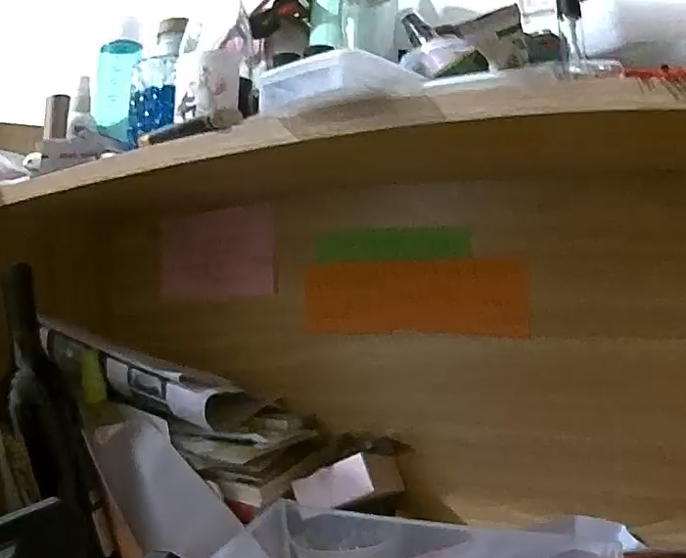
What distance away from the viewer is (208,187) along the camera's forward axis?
1.529 ft

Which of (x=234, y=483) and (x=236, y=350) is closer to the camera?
(x=234, y=483)

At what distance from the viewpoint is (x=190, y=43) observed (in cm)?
40.5

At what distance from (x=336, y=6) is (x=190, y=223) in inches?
10.87

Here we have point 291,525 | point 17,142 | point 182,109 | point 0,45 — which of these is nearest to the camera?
point 182,109

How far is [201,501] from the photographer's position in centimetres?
45.9

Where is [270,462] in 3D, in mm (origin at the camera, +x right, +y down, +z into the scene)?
(-62, 148, 480)

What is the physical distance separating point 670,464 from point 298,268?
1.213ft

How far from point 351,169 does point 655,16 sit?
22.9 centimetres

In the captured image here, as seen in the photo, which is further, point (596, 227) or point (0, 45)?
point (0, 45)

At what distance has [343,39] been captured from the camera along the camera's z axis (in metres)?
0.419

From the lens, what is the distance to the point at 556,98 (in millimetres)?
248

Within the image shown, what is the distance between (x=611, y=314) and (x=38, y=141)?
1.903ft

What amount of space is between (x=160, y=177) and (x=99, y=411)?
21.4 cm

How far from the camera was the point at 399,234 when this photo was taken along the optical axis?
517 mm

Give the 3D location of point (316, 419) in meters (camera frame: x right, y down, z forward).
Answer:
(-0.026, 0.132, 0.563)

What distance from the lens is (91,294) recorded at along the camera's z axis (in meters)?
0.649

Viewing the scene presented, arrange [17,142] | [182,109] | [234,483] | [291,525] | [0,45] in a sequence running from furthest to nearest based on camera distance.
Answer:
[0,45]
[17,142]
[234,483]
[291,525]
[182,109]

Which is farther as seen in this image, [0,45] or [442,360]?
[0,45]

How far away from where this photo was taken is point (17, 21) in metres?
0.759

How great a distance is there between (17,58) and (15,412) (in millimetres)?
576

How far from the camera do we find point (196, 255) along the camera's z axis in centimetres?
61.8

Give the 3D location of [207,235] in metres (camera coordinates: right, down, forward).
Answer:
(-0.138, -0.047, 0.610)
